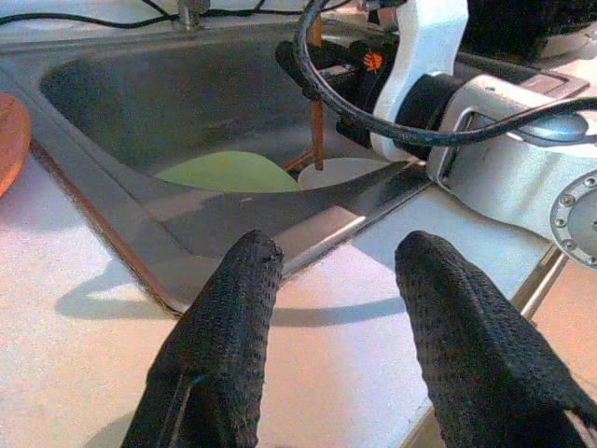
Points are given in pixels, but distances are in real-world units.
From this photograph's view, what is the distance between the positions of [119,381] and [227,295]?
69 mm

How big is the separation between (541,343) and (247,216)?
13.9 cm

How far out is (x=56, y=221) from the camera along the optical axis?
17.0 cm

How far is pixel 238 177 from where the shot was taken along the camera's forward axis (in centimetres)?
49.9

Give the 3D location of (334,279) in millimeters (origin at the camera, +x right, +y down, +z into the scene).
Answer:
(13, 23, 156)

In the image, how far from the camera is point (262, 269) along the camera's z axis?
0.279 feet

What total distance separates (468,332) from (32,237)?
175 mm

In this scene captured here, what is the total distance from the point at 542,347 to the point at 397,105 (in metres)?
0.17

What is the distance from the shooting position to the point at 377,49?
213mm

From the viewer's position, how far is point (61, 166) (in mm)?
203

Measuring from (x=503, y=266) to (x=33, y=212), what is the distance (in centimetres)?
22.0

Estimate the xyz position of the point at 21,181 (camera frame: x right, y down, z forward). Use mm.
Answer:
(-147, -23, 194)

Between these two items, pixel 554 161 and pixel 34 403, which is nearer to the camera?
pixel 34 403

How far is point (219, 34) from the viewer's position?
0.50m

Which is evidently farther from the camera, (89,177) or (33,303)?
(89,177)

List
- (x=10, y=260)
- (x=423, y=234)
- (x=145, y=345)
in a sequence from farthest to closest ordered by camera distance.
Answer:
(x=10, y=260)
(x=145, y=345)
(x=423, y=234)

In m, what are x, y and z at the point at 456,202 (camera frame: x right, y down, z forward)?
(0.085, -0.013, 0.208)

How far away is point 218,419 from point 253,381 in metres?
0.01

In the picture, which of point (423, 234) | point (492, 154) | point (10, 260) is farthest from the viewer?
point (492, 154)

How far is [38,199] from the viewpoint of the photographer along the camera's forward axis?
7.19 inches

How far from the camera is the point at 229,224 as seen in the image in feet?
0.57

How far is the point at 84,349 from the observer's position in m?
0.12

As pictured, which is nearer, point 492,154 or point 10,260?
point 10,260
